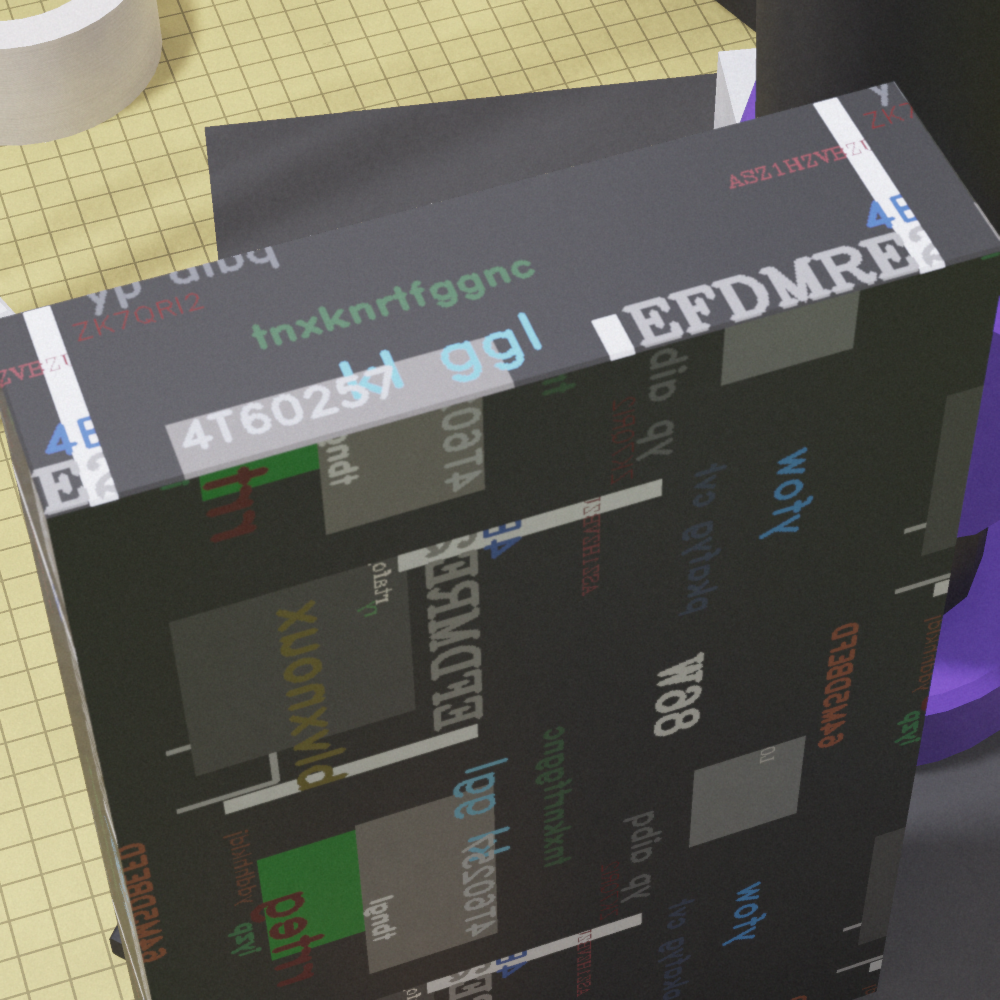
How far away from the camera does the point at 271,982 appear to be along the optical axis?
2.301 feet

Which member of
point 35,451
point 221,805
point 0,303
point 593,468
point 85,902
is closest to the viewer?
point 35,451

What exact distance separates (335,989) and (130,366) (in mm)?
214

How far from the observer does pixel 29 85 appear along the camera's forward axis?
1.043 metres

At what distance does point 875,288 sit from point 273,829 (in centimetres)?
19.1

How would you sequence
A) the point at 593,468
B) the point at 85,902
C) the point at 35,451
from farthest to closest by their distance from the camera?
the point at 85,902, the point at 593,468, the point at 35,451

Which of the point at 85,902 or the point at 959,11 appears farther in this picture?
the point at 85,902

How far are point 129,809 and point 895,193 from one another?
21.6 cm

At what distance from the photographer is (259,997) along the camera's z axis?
70.5 cm

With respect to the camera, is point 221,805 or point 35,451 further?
point 221,805

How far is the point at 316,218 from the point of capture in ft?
3.402

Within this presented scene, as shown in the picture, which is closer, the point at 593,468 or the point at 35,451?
the point at 35,451

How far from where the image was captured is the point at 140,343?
0.572 m

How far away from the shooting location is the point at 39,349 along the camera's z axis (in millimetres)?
572

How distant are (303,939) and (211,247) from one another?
397mm

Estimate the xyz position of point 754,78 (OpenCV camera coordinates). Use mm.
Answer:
(91, -151, 1003)

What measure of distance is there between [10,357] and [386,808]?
15.5 centimetres

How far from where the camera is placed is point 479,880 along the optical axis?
700 millimetres

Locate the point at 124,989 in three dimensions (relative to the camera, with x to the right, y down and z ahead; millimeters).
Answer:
(-112, 145, 831)

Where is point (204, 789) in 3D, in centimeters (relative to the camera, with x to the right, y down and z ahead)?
(-6.7, 6.5, 63.0)

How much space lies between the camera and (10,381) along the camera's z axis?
0.566 meters

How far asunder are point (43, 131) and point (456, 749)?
48.2cm

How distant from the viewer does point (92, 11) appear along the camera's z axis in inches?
40.98
